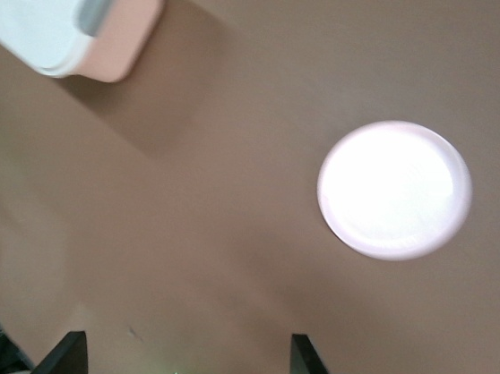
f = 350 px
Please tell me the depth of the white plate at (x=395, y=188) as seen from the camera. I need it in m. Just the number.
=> 0.481
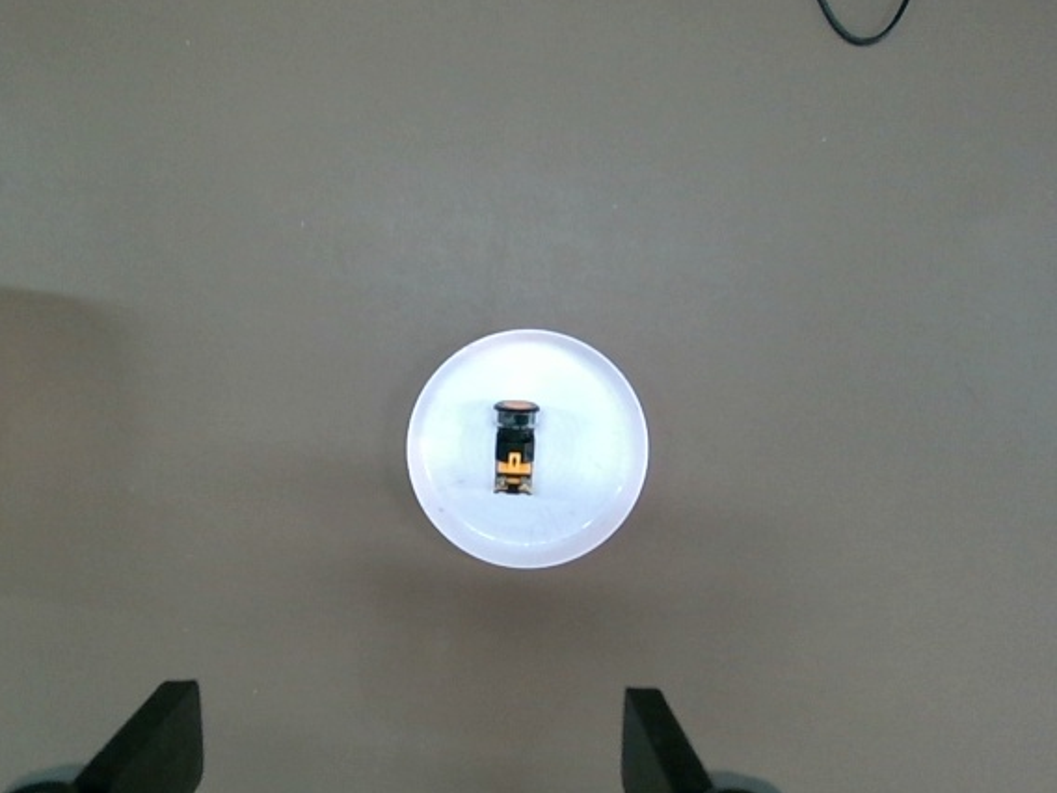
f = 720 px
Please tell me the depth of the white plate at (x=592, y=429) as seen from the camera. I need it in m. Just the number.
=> 0.564
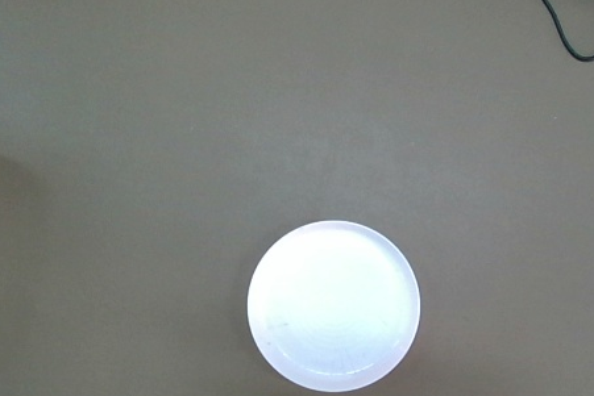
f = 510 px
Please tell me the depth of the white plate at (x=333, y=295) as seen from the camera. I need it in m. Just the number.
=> 0.562
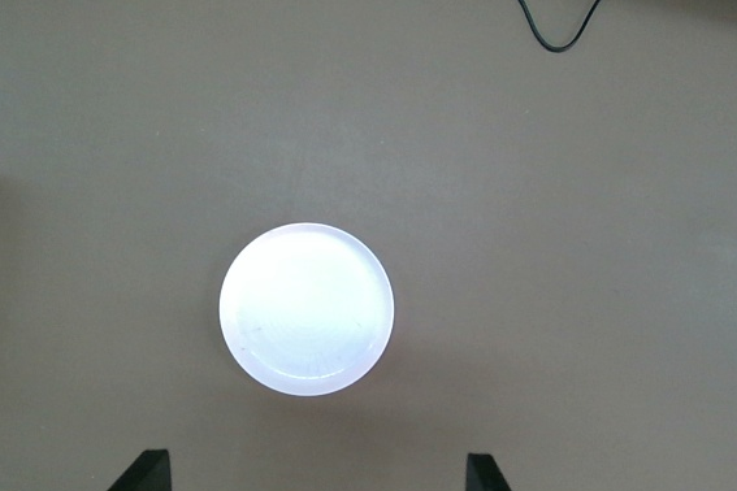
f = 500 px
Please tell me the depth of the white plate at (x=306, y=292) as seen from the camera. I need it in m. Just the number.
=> 0.548
